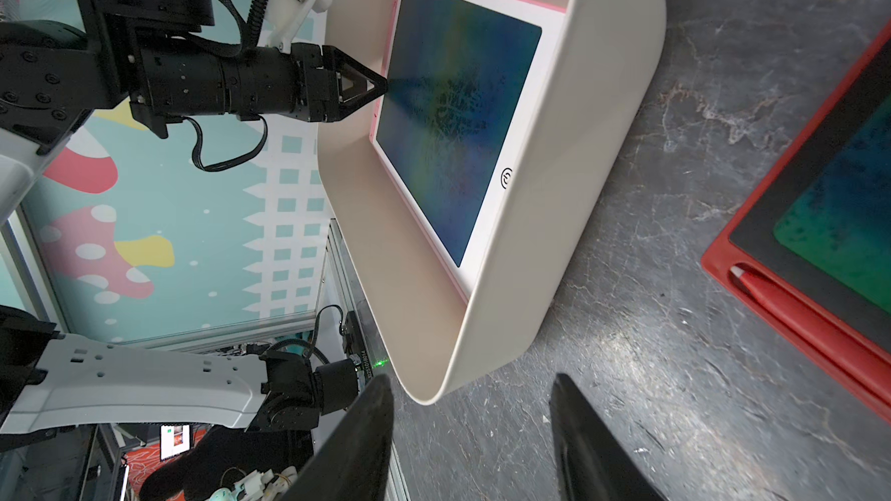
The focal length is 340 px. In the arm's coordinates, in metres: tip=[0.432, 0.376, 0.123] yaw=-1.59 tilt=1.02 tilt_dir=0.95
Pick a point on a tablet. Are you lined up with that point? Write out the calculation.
Tablet: at (472, 40)
Spot straight below the gripper: (658, 333)
Error right in the picture ≈ -0.129 m
Error up in the picture ≈ 0.181 m
Picture right, in the arm's axes = (cos(yaw), sin(yaw)) = (cos(-1.59), sin(-1.59)) = (-0.019, -1.000)
Picture up, in the arm's axes = (-sin(yaw), cos(yaw)) = (1.000, -0.019)
Move = error right × picture right + error up × picture up = -0.129 × (-0.019, -1.000) + 0.181 × (1.000, -0.019) = (0.183, 0.126) m
Target = tip + move = (0.432, 0.376) + (0.183, 0.126) = (0.615, 0.502) m
Length of the move = √(0.183² + 0.126²) = 0.222 m
Lined up (within 0.02 m)? 0.222 ≥ 0.02, so no
